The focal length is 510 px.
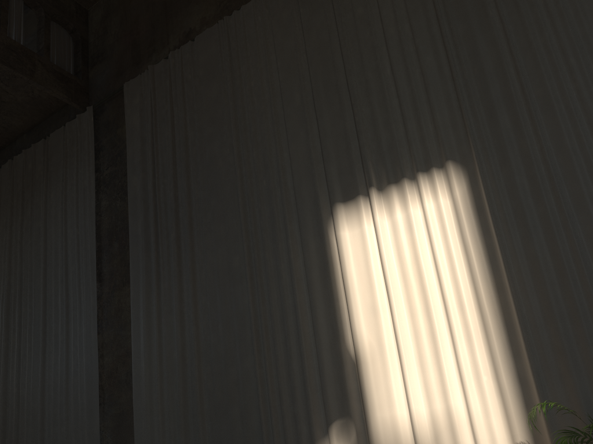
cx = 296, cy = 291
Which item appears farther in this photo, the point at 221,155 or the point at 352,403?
the point at 221,155

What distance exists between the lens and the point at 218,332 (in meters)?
7.79

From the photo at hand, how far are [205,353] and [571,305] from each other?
16.5ft

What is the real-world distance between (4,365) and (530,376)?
33.2ft

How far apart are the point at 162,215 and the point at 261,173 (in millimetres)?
2148

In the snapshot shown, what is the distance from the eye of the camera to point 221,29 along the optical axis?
8.97m

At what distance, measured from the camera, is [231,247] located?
26.0 ft

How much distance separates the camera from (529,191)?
575cm

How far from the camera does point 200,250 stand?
8.30m

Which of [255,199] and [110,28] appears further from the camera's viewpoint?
[110,28]

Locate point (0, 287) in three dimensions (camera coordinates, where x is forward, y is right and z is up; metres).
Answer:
(11.42, -6.65, 0.07)

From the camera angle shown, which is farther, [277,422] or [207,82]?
[207,82]

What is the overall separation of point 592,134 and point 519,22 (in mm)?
1745

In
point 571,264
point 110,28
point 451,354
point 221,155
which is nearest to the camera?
point 571,264

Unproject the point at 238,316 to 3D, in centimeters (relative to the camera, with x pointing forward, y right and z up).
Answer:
(761, -87, -39)

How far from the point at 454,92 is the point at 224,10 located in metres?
5.08

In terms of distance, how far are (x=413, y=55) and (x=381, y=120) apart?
0.96 metres

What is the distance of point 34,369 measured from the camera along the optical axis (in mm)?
10114

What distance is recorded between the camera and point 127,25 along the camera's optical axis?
10.9 meters

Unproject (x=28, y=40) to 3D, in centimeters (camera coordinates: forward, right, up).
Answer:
(1303, -686, 642)

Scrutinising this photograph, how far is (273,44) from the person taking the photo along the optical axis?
8295mm

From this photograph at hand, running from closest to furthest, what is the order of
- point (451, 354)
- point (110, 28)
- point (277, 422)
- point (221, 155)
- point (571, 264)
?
1. point (571, 264)
2. point (451, 354)
3. point (277, 422)
4. point (221, 155)
5. point (110, 28)

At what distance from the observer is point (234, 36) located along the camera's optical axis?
28.7 feet
